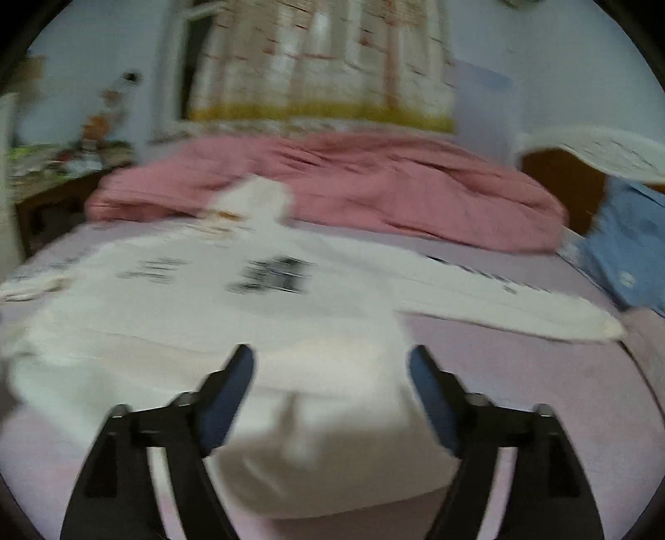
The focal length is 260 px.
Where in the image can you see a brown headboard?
(561, 183)

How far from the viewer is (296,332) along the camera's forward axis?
0.877 feet

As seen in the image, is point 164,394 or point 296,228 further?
point 296,228

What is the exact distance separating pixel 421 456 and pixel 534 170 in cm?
134.8

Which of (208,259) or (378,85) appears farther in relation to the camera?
(378,85)

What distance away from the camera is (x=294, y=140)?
83.9 centimetres

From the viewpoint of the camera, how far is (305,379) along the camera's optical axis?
8.12 inches

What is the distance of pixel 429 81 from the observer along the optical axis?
2.914 feet

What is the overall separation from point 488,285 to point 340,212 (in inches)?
14.92

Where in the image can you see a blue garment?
(624,249)

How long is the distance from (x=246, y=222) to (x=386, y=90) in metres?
0.992

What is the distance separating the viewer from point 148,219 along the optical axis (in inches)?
25.51

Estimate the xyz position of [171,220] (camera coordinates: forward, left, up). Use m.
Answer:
(0.639, 0.477, 0.175)

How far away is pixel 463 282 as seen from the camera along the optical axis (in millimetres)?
378

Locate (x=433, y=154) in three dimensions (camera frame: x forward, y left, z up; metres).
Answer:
(0.707, -0.330, 0.404)

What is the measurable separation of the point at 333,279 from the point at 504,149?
4.576 feet

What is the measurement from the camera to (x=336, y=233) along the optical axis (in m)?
0.558

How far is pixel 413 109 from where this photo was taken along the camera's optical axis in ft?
3.147

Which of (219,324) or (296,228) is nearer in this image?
(219,324)
